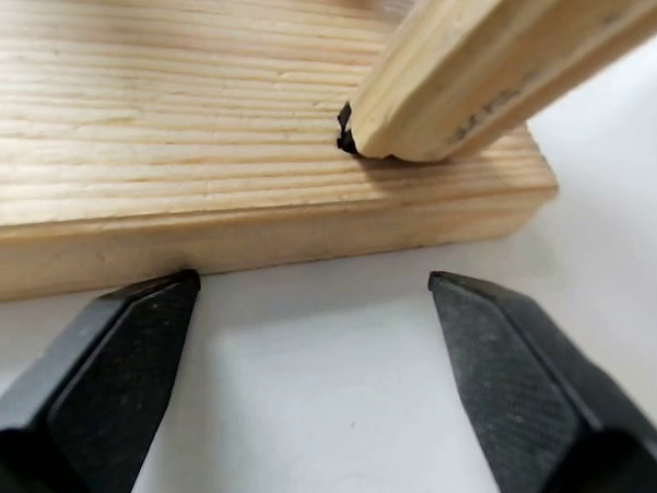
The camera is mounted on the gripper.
[INFO] the surface at column 479, row 143 distance from viewpoint: 9cm
[INFO] proximity winner the surface at column 93, row 35 vs the surface at column 112, row 325: the surface at column 112, row 325
[INFO] estimated 3D distance, the surface at column 112, row 325 to the surface at column 435, row 103: 8cm
[INFO] true distance the surface at column 479, row 143 to the surface at column 352, row 434: 8cm
[INFO] direct distance the surface at column 93, row 35–the surface at column 242, row 121: 5cm
[INFO] the surface at column 435, row 103 depth estimate: 7cm
[INFO] the surface at column 242, row 121 depth: 9cm
